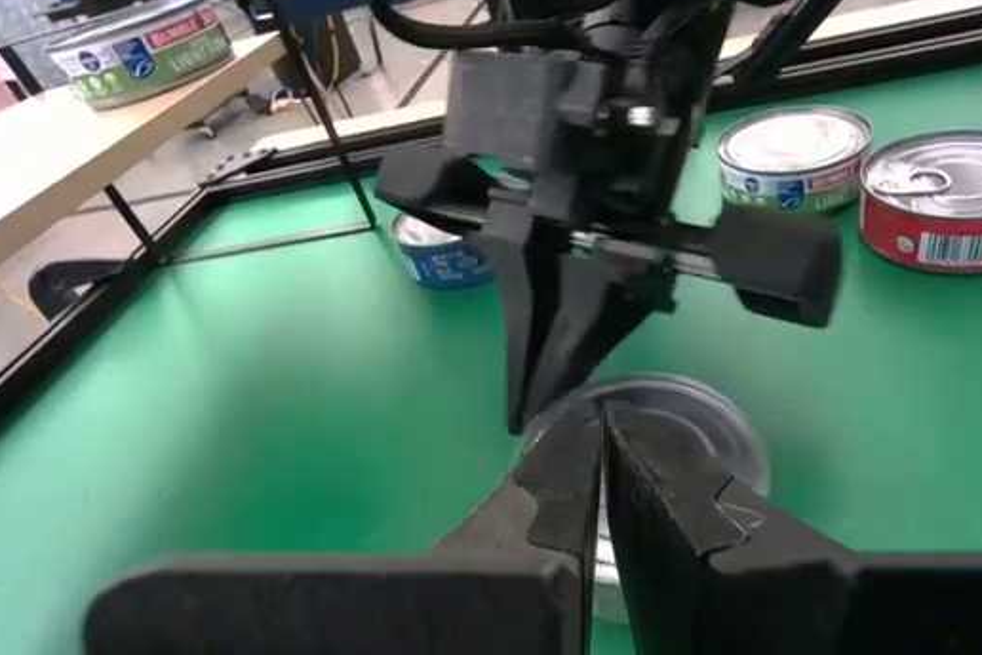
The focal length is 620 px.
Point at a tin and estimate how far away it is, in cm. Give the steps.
Pixel: (448, 265)
Opposite edges: (396, 242), (486, 280)
Size in pixels = sqrt((486 - 396)^2 + (280 - 242)^2) = 98 px
Real size ≈ 5.9 cm
Depth = focal length * real size / size in pixels = 620 * 5.9 / 98 = 37.3 cm
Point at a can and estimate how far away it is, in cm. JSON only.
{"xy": [967, 187], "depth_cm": 28.6}
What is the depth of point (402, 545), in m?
0.24
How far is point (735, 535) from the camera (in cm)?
6.1
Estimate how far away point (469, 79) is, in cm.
17.8
